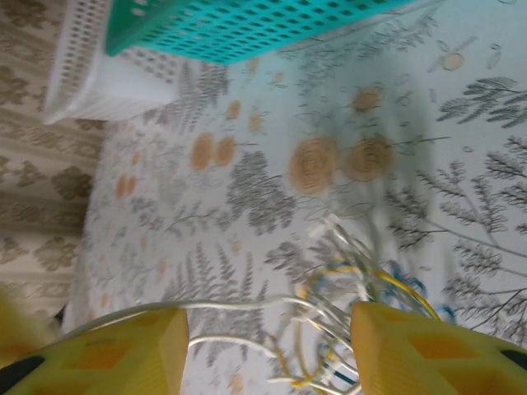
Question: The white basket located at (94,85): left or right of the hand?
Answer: left

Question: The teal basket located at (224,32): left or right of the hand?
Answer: left

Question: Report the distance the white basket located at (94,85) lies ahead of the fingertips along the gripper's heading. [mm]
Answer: 242mm

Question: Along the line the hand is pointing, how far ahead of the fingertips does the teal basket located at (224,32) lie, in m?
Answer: 0.188m

